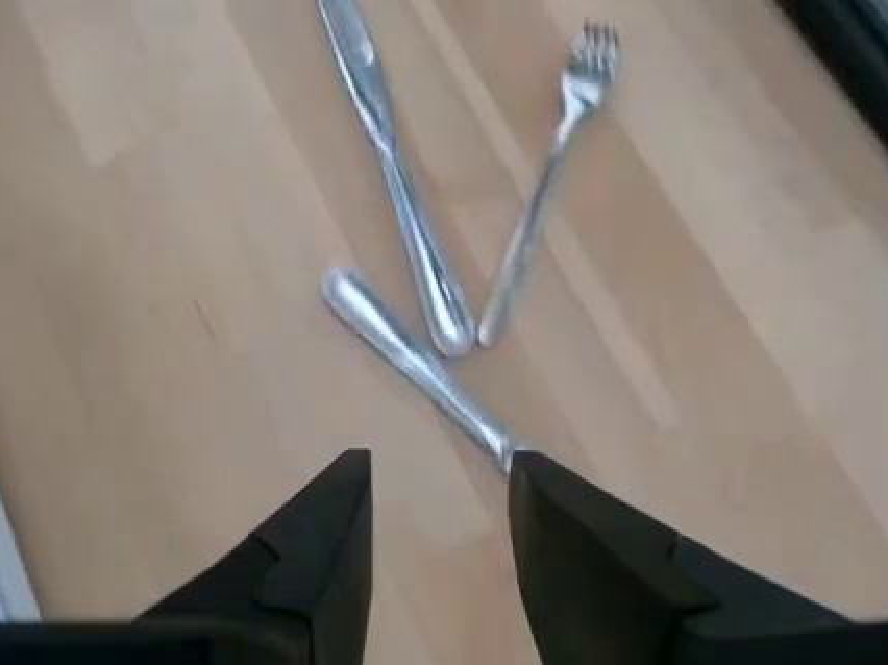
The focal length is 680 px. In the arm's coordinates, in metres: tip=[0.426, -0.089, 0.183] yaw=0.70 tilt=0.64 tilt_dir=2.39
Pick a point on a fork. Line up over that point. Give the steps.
Fork: pixel (549, 176)
Going straight down, the gripper lands at: (441, 536)
Gap right in the image ≈ 0.053 m
Gap up in the image ≈ 0.163 m
Image right, in the arm's axes = (cos(yaw), sin(yaw)) = (cos(0.70), sin(0.70)) = (0.765, 0.644)
Image up, in the arm's axes = (-sin(yaw), cos(yaw)) = (-0.644, 0.765)
Move = gap right * image right + gap up * image up = 0.053 * (0.765, 0.644) + 0.163 * (-0.644, 0.765) = (-0.064, 0.159) m
Goal = tip + move = (0.426, -0.089) + (-0.064, 0.159) = (0.362, 0.070) m
Distance to move = sqrt((-0.064)^2 + 0.159^2) = 0.171 m
Lined up before the move (within 0.02 m)? 0.171 >= 0.02, so no
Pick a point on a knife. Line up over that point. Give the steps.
Knife: pixel (392, 167)
Going straight down, the gripper lands at: (441, 536)
Gap right in the image ≈ -0.019 m
Gap up in the image ≈ 0.169 m
Image right, in the arm's axes = (cos(yaw), sin(yaw)) = (cos(0.70), sin(0.70)) = (0.765, 0.644)
Image up, in the arm's axes = (-sin(yaw), cos(yaw)) = (-0.644, 0.765)
Move = gap right * image right + gap up * image up = -0.019 * (0.765, 0.644) + 0.169 * (-0.644, 0.765) = (-0.123, 0.117) m
Goal = tip + move = (0.426, -0.089) + (-0.123, 0.117) = (0.303, 0.028) m
Distance to move = sqrt((-0.123)^2 + 0.117^2) = 0.170 m
Lined up before the move (within 0.02 m)? 0.170 >= 0.02, so no
